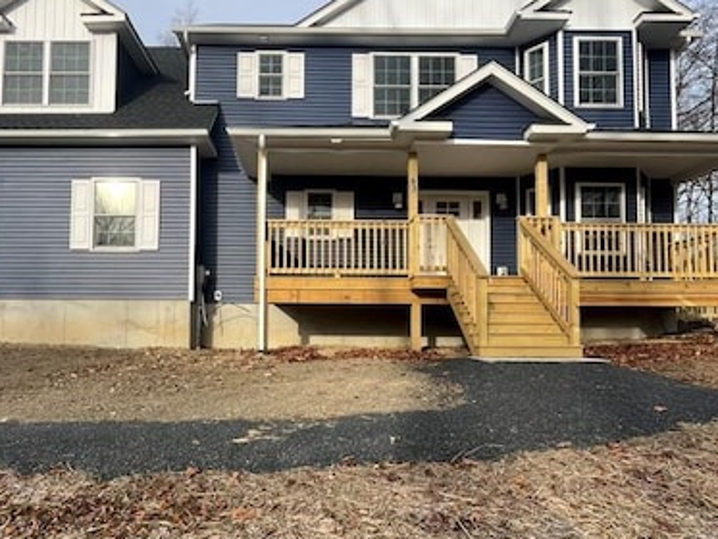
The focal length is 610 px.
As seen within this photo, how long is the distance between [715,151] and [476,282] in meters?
5.91

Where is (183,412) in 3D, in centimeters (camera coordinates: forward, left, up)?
(621, 185, -152)

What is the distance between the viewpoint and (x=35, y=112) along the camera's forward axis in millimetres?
12810

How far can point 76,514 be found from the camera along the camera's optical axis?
347 cm

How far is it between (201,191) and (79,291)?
129 inches

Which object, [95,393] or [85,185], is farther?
[85,185]

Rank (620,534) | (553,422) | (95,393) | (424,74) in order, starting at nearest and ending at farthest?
(620,534), (553,422), (95,393), (424,74)

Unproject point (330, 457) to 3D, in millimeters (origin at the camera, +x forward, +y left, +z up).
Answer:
(4530, 225, -1430)

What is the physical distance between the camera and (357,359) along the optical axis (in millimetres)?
9685

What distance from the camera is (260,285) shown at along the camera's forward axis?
36.6 ft

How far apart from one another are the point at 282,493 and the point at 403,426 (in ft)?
5.69

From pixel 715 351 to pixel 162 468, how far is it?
29.9 ft

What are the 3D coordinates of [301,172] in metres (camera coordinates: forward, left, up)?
(13.06, 1.25, 2.02)

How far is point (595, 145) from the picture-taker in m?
12.0

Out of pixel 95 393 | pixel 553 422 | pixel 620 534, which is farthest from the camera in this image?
pixel 95 393

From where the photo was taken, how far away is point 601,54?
45.7 ft

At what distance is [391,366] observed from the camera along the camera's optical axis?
335 inches

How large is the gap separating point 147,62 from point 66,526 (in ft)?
44.7

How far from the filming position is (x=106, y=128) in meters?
12.1

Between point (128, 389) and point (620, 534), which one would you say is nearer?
point (620, 534)

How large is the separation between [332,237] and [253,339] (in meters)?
2.96

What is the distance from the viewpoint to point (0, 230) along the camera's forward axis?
39.4 feet
